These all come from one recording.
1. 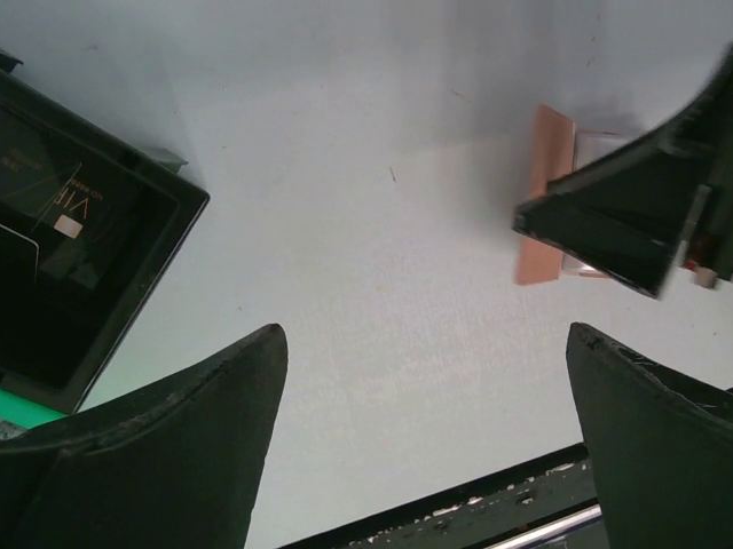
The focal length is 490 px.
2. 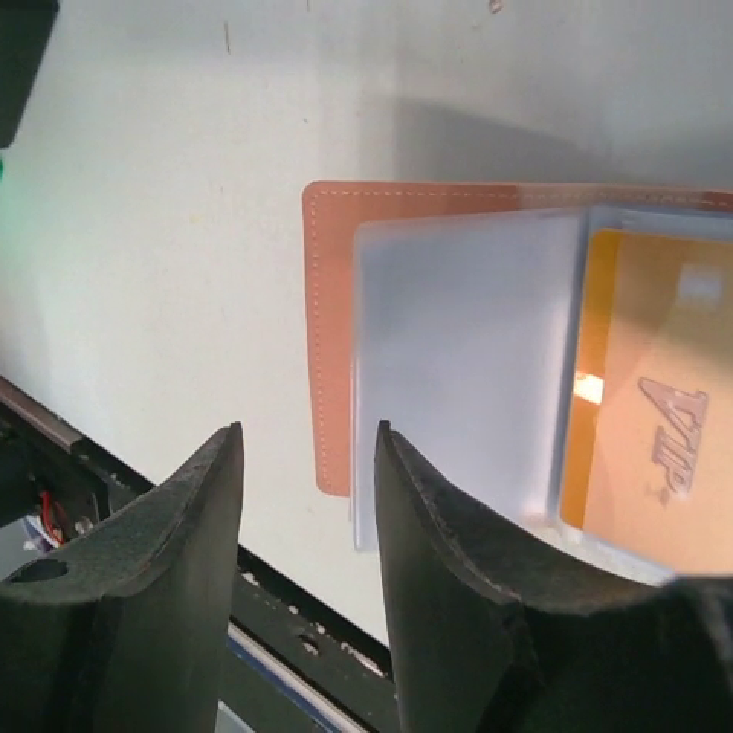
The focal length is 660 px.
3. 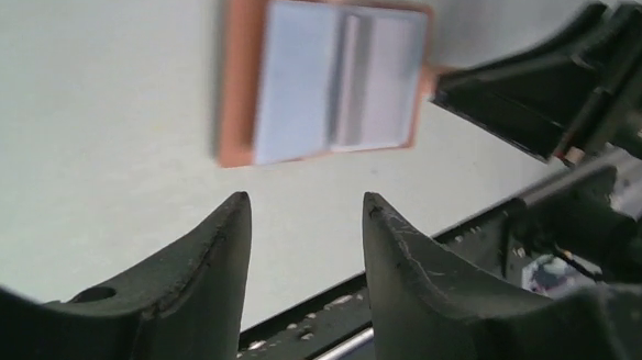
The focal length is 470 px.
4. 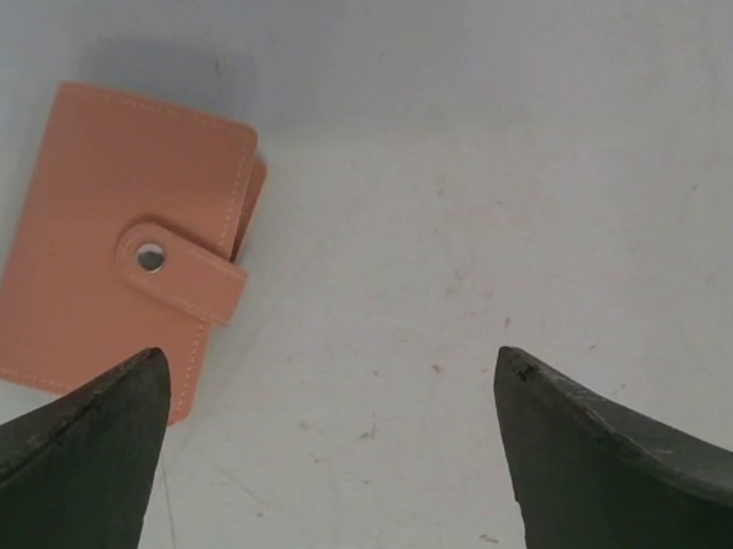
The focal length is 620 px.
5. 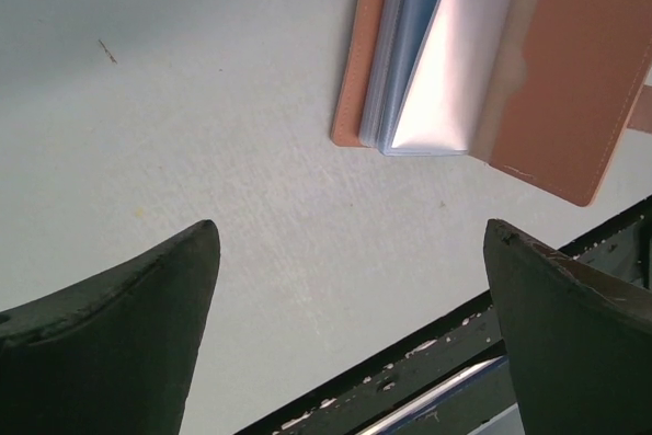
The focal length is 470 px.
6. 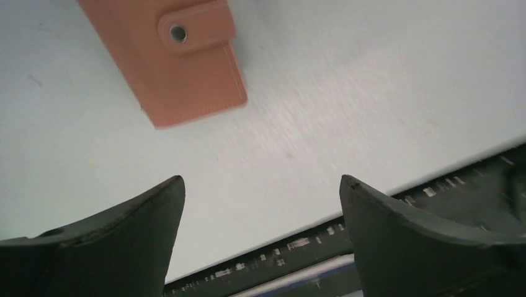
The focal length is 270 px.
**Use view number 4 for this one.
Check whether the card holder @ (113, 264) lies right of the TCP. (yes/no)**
no

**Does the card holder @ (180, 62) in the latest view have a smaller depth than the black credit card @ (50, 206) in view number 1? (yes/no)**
yes

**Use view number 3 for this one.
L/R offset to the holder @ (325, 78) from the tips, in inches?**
0.5 inches right

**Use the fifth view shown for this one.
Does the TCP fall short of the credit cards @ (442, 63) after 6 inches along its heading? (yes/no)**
no

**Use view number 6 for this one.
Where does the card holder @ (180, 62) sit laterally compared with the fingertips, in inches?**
1.9 inches left

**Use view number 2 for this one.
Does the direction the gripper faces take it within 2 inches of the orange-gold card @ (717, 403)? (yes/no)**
no

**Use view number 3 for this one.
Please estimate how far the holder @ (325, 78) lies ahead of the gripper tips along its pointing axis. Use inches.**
5.6 inches

